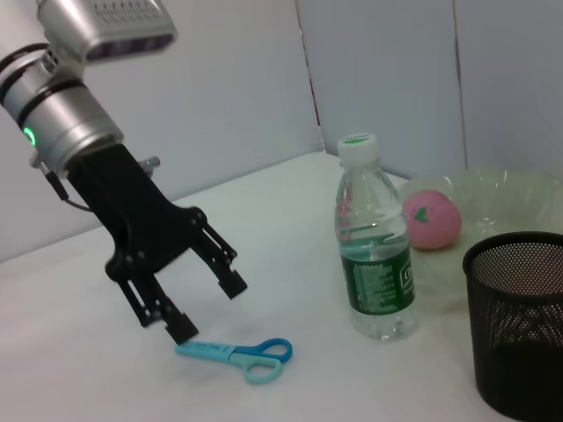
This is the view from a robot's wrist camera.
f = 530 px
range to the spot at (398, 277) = 444 millimetres
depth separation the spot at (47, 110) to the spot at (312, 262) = 239 millimetres
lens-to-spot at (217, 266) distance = 443 millimetres
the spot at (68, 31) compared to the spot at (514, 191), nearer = The spot at (68, 31)
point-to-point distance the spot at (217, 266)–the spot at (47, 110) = 175 millimetres
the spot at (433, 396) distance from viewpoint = 398 millimetres
